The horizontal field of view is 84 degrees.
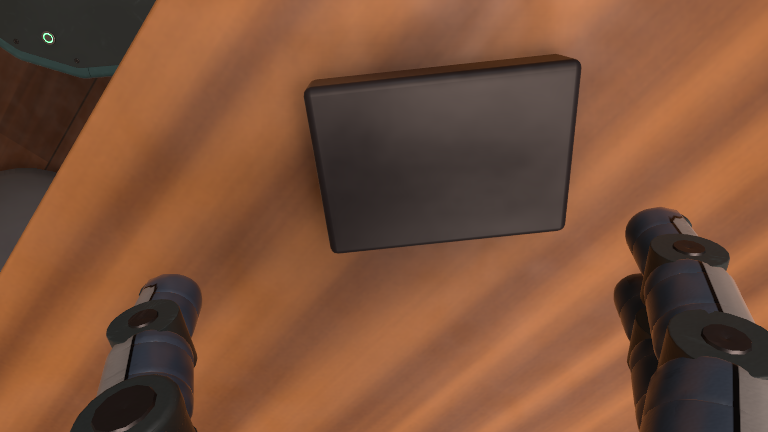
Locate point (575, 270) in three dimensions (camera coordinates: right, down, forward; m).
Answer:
(0.089, 0.025, 0.199)

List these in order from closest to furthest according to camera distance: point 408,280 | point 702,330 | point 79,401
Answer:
point 702,330, point 408,280, point 79,401

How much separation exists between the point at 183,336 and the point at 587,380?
21.2cm

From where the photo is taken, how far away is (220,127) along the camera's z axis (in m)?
0.16

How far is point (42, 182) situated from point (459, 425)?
1.21 m

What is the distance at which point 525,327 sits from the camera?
21.3cm

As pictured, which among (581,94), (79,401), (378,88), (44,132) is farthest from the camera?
(44,132)

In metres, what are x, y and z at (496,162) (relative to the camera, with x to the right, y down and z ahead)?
(0.040, -0.019, 0.152)

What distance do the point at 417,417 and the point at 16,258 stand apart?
8.14 inches

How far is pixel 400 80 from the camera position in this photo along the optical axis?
0.14 metres

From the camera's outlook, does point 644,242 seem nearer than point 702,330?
No

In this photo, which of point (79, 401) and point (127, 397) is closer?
point (127, 397)

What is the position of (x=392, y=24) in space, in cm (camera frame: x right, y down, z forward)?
(0.3, -6.6, 14.9)

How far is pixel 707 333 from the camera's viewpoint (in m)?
0.07

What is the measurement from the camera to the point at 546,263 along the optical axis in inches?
7.73

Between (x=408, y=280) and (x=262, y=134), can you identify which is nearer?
(x=262, y=134)

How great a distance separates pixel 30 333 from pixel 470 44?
23.4 centimetres

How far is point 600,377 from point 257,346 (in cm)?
18.1

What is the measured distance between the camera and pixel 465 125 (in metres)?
0.15

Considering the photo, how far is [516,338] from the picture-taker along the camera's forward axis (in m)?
0.22

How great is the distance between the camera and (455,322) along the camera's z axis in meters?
0.21

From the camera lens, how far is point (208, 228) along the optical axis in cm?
18.2

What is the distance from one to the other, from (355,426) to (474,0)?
21.8cm
